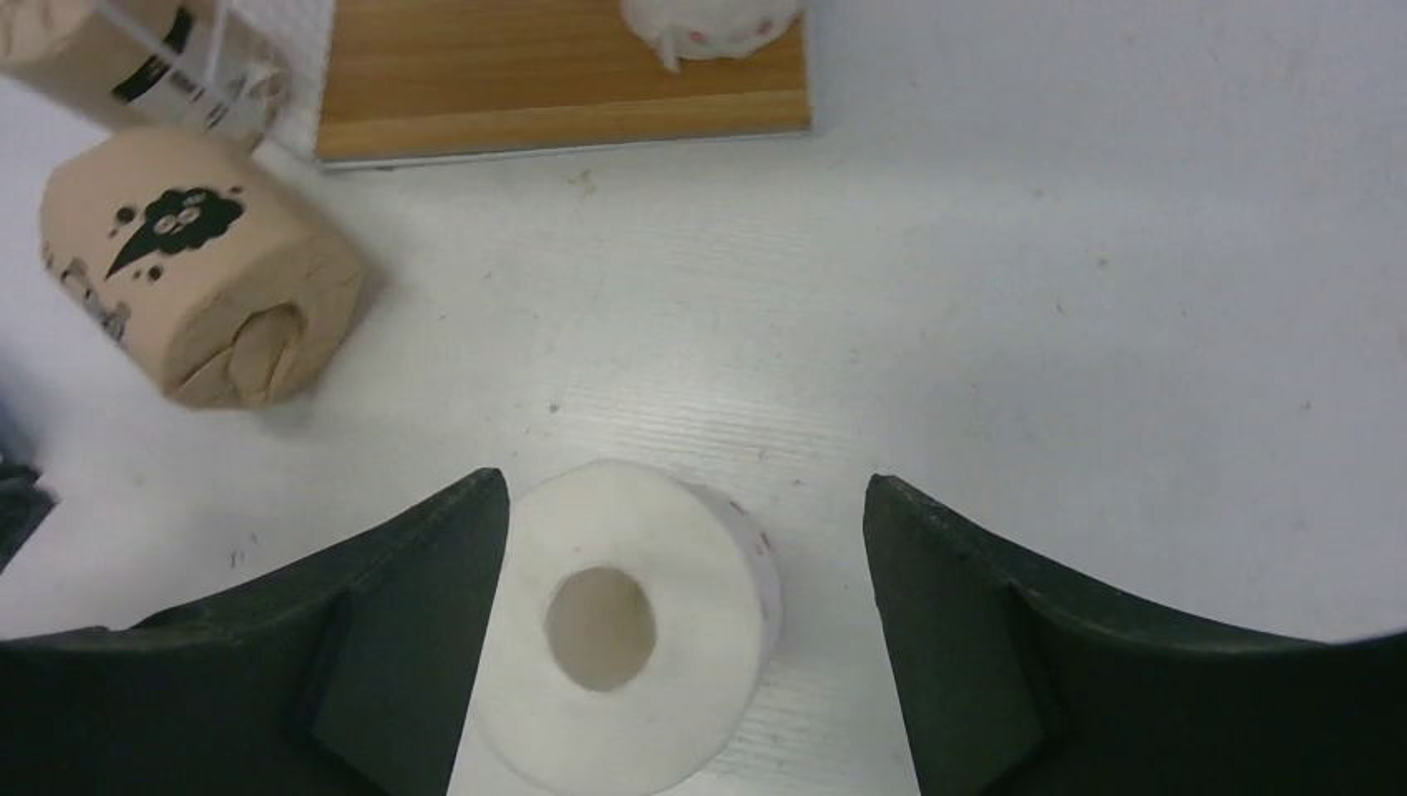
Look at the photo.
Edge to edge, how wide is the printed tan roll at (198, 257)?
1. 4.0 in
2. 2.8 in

1

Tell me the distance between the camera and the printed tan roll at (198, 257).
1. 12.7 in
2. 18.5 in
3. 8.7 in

1

